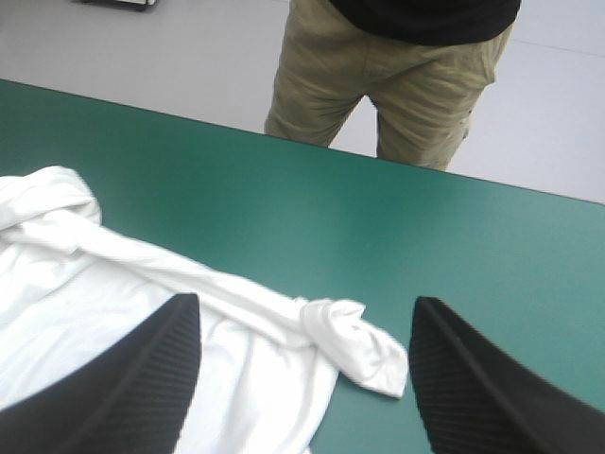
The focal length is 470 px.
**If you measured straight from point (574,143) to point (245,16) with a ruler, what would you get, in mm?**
About 1591 mm.

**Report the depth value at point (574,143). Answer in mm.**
That's 1758 mm.

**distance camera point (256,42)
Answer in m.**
Looks like 2.225 m.

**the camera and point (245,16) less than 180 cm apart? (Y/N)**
N

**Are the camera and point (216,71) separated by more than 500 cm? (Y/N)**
N

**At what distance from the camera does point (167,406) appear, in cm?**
I'd estimate 9.7 cm.

